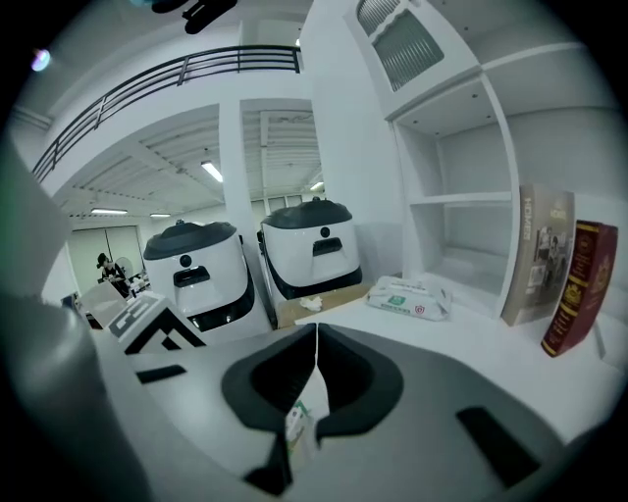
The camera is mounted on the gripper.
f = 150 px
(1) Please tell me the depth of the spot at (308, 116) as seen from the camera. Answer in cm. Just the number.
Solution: 175
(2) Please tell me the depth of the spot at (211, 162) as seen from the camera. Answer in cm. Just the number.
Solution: 205
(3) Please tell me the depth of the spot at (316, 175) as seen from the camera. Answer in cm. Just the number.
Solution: 354
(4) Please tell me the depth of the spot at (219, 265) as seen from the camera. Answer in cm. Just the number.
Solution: 62
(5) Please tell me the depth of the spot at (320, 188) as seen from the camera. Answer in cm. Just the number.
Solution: 378
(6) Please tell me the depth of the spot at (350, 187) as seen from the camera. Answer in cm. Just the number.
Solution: 105
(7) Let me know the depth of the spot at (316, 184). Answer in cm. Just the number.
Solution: 369
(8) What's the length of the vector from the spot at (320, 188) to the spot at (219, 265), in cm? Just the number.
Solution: 364
